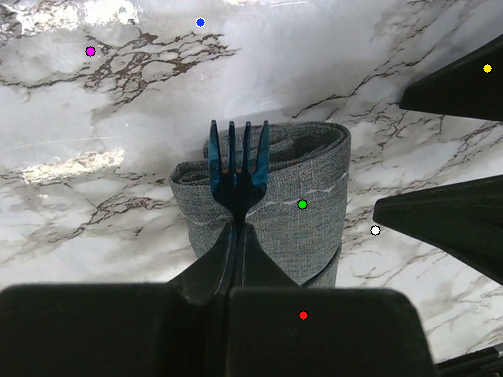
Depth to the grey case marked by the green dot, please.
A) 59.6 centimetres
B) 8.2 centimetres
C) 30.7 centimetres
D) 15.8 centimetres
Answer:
D)
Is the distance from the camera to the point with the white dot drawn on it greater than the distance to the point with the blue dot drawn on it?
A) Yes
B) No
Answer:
A)
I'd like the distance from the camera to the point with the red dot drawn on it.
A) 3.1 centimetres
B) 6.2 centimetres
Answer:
A)
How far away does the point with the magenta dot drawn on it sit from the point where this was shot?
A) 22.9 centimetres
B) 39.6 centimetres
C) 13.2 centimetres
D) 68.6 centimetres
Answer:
C)
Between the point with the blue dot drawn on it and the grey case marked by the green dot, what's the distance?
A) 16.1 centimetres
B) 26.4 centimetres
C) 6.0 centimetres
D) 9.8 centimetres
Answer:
D)
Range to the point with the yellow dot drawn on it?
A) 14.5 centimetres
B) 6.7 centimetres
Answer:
A)
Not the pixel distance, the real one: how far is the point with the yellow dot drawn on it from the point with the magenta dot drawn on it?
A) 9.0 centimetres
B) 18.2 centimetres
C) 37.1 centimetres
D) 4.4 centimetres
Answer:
B)
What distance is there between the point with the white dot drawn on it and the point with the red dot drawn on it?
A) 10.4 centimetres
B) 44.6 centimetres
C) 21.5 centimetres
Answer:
C)
